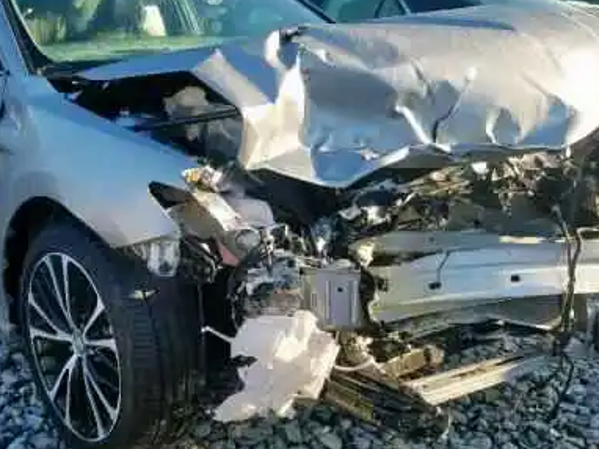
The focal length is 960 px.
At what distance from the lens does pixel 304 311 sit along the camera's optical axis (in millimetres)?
2644

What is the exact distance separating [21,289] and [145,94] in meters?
0.80

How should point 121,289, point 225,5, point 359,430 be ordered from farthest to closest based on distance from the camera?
point 225,5
point 359,430
point 121,289

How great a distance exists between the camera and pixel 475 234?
3.12 metres

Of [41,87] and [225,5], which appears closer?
[41,87]

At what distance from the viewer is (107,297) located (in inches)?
111

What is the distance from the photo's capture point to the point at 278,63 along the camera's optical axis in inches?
113

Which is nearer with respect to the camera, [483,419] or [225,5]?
[483,419]

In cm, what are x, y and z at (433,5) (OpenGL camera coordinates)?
(101, 165, -735)

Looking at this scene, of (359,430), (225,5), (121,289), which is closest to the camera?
(121,289)

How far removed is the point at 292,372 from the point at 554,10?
2.03m

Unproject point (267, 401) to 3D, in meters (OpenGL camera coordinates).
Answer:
(-0.09, -0.48, -2.61)

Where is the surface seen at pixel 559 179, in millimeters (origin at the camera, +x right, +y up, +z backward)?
(920, 159, -3500)

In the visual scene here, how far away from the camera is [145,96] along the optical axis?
3.08m

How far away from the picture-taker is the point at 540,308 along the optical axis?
3.31m

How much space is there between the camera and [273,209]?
111 inches

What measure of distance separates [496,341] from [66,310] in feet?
4.94

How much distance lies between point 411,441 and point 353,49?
1.36 m

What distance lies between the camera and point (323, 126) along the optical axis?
2.87 metres

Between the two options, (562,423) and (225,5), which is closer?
(562,423)

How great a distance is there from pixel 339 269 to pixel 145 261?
1.82 feet

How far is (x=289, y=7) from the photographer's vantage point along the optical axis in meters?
4.34

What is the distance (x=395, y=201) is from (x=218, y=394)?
0.81 m
